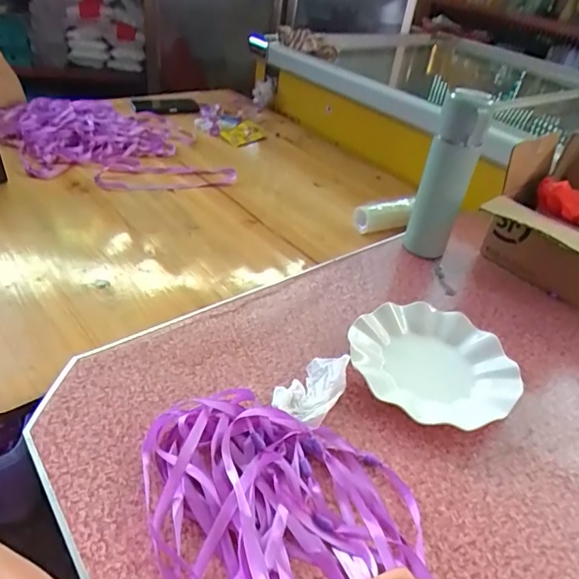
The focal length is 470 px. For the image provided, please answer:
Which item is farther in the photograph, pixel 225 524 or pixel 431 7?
pixel 431 7

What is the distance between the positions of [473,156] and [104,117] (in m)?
0.772

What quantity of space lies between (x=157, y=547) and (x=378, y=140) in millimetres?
1004

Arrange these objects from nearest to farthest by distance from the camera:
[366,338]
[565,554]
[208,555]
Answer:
[208,555], [565,554], [366,338]

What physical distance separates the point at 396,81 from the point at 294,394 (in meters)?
1.876

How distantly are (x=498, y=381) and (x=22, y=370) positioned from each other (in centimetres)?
52.7

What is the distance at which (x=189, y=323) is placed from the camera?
1.860 ft

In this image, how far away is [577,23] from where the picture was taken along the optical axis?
1.598 meters

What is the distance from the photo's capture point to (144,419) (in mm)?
459

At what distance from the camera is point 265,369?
20.58 inches

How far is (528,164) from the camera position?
68.8cm

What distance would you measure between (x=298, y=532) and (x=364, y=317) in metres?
0.262

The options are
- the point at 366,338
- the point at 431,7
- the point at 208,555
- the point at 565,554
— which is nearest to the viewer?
the point at 208,555

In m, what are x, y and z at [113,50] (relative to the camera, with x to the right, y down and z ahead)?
(-0.779, -1.057, 2.094)

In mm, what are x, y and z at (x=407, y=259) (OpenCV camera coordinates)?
(178, -45, 716)

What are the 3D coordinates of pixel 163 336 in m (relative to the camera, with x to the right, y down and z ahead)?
(-0.145, 0.055, 0.546)

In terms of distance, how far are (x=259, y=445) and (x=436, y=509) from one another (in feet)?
0.542

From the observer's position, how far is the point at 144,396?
18.90 inches

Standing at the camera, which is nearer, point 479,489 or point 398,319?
point 479,489

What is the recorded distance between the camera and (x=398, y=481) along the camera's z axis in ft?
1.413

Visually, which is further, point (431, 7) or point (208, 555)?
point (431, 7)

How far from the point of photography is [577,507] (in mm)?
429

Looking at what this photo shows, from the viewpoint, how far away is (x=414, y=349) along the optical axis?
0.562m
